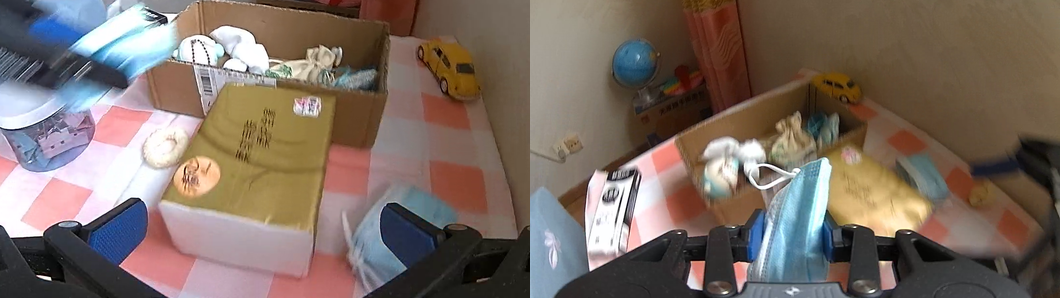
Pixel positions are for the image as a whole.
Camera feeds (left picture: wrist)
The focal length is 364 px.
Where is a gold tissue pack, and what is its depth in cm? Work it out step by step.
Location: (258, 156)
Opposite edges: (178, 165), (323, 187)
Size in the image = sqrt((323 - 178)^2 + (187 - 165)^2) = 147 px
Real size: about 9.3 cm
Depth = focal length * real size / size in the image = 364 * 9.3 / 147 = 23.0 cm
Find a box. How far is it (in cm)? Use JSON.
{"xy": [355, 108], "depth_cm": 29.4}
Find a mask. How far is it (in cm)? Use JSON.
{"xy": [131, 52], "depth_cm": 20.1}
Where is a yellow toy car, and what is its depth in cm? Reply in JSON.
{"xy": [450, 69], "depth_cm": 38.1}
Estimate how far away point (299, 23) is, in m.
0.401
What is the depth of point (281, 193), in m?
0.213
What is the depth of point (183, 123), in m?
0.355
